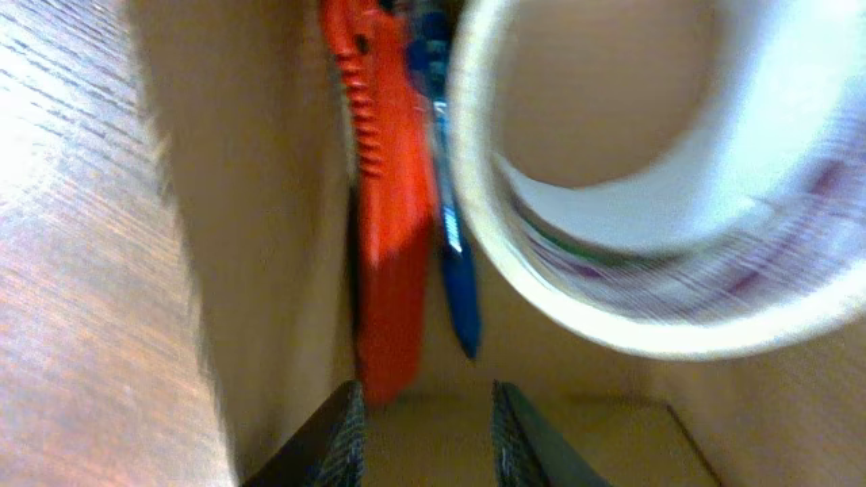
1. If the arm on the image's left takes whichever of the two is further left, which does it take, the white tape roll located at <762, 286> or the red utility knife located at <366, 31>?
the red utility knife
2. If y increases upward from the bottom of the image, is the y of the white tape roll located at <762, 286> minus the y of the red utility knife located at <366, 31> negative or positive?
negative
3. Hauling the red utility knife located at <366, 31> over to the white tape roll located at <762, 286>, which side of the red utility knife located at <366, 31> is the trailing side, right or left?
left
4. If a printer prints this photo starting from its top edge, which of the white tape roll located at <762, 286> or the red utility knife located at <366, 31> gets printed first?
the red utility knife
